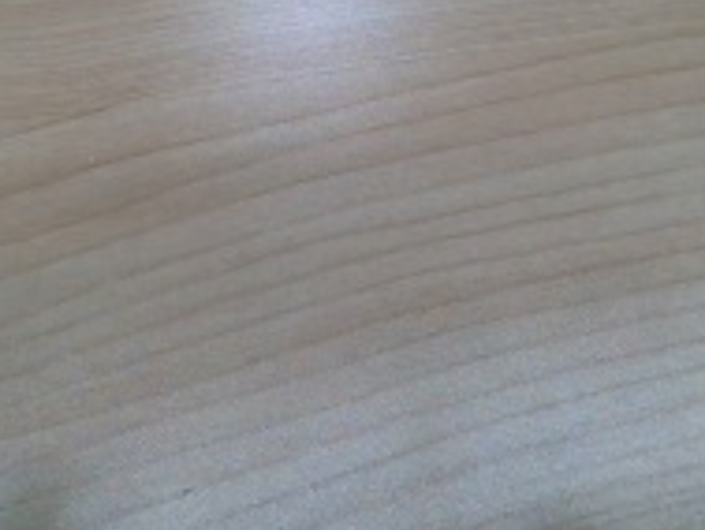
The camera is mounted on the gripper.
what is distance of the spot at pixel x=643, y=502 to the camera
roughly 4.6 in
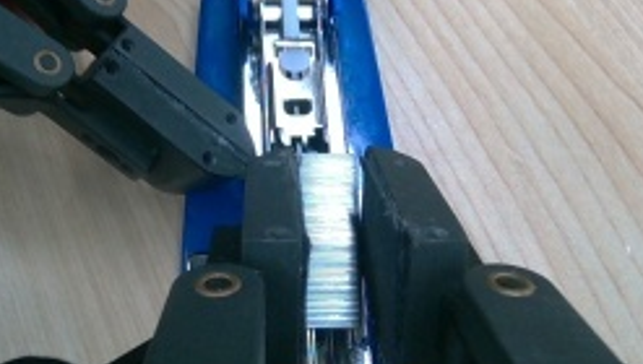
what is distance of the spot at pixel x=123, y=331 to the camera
roughly 5.4 in
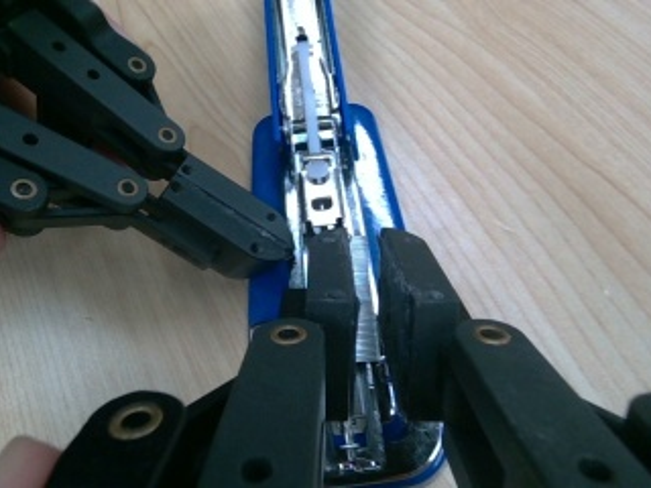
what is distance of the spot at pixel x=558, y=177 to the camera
roughly 6.5 in
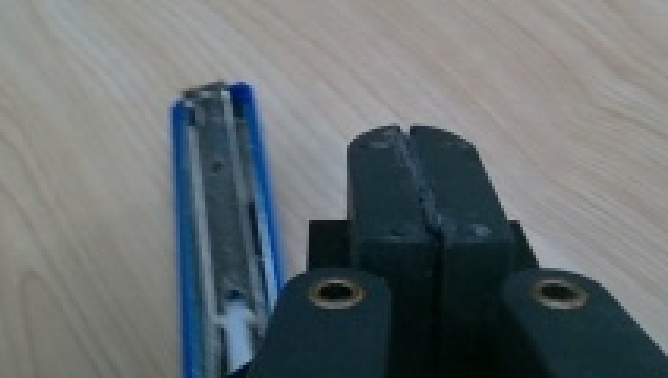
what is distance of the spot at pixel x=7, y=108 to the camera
roughly 10.8 in
